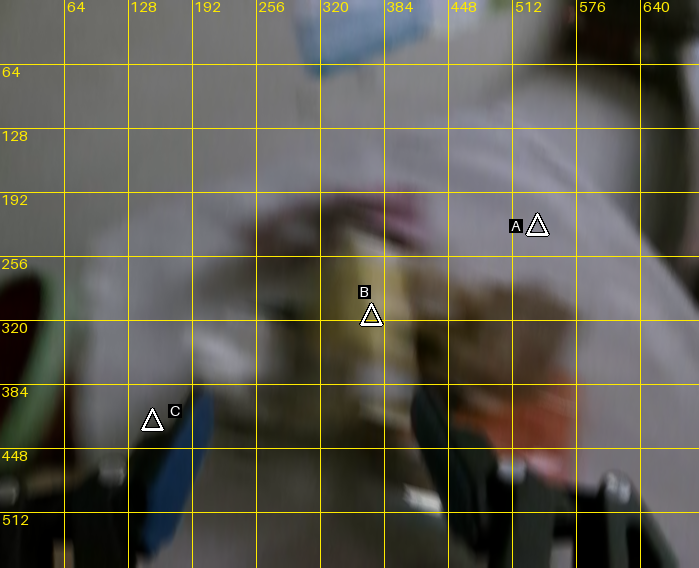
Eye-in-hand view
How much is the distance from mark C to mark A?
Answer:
approximately 36.8 cm
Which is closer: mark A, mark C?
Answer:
mark C
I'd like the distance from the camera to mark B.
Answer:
approximately 19.9 cm
